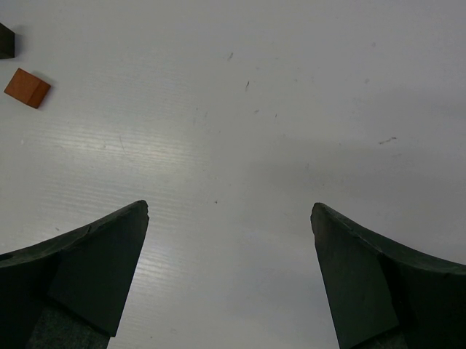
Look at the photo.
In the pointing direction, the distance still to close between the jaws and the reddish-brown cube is 6.6 inches.
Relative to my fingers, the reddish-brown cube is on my left.
